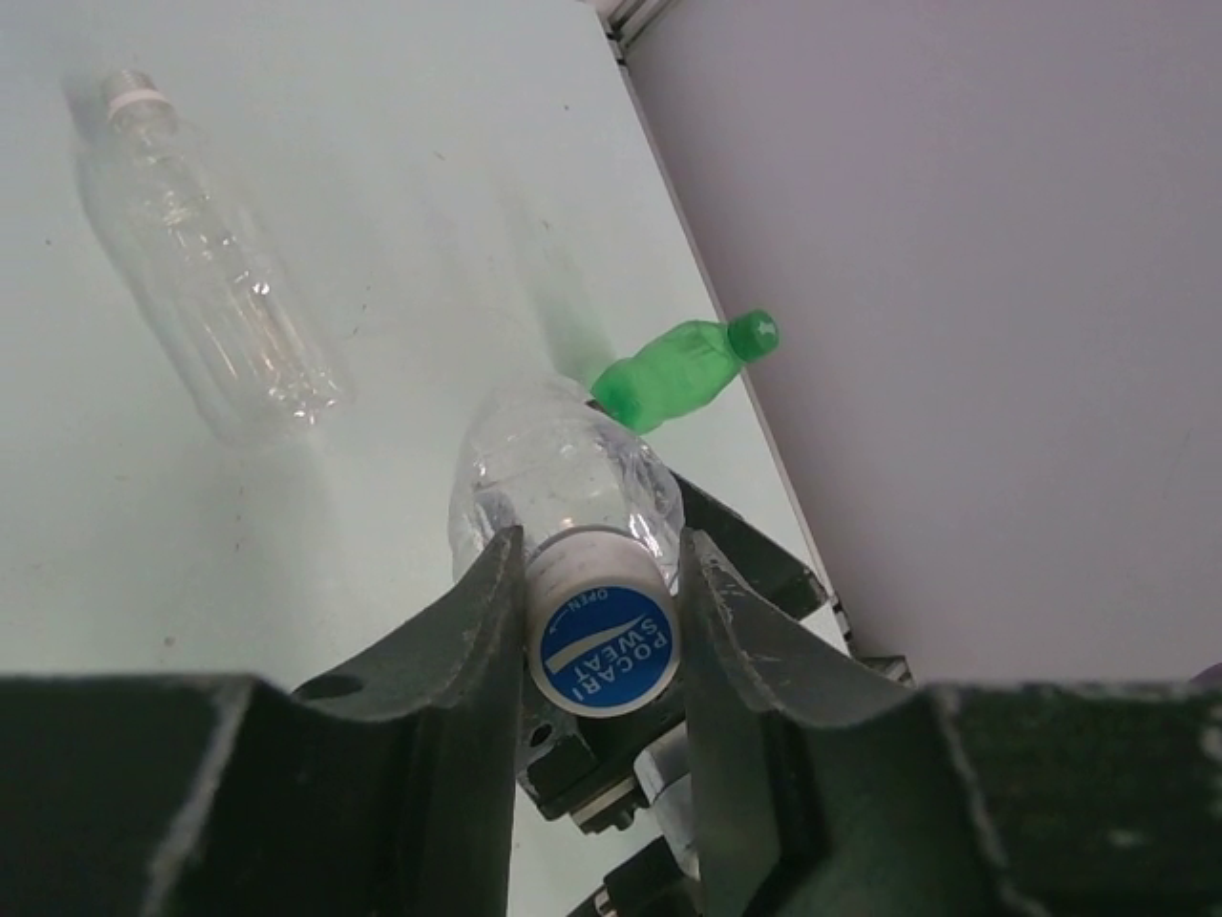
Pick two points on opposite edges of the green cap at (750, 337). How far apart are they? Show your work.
Actual size ≈ 3.3 cm
Opposite edges: (731, 347), (775, 324)
Size in the image = sqrt((775 - 731)^2 + (347 - 324)^2) = 50 px
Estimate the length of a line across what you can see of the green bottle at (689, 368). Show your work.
Actual size ≈ 5.8 cm
Opposite edges: (668, 333), (710, 401)
Size in the image = sqrt((710 - 668)^2 + (401 - 333)^2) = 80 px
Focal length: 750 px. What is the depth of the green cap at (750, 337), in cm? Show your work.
Depth = focal length * actual size / size in the image = 750 * 3.3 / 50 = 49.5 cm
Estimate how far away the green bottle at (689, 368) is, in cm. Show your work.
Depth = focal length * actual size / size in the image = 750 * 5.8 / 80 = 54.4 cm
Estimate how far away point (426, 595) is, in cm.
46.2
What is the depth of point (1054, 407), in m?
0.609
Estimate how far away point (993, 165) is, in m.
0.598
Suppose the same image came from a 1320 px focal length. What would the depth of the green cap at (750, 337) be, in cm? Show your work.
Depth = focal length * actual size / size in the image = 1320 * 3.3 / 50 = 87.1 cm
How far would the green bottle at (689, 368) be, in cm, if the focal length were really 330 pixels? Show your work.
Depth = focal length * actual size / size in the image = 330 * 5.8 / 80 = 23.9 cm
